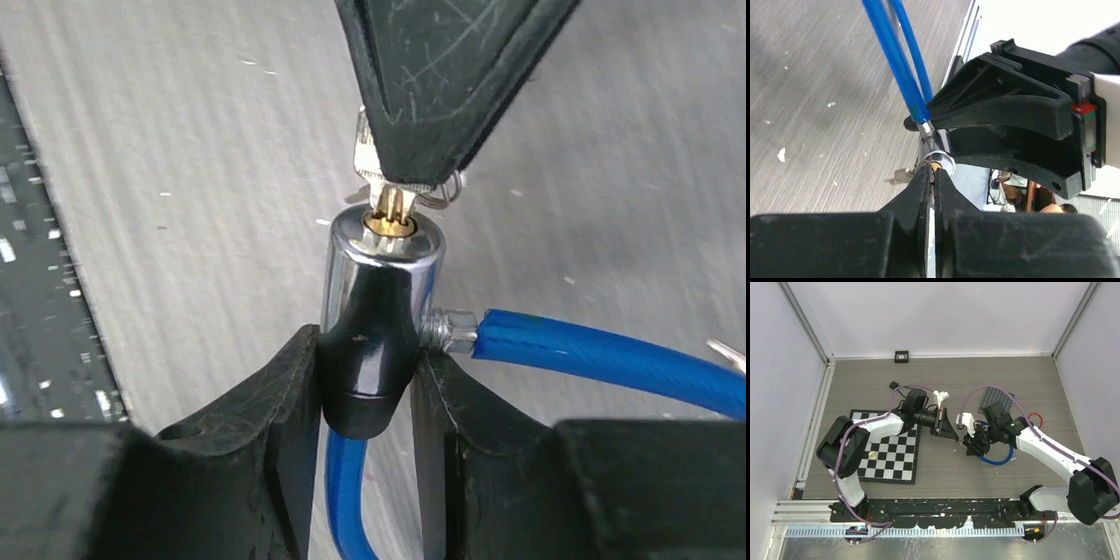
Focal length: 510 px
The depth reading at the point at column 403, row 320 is 111 millimeters.
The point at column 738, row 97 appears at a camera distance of 200 millimeters.
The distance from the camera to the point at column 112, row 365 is 258 millimeters.
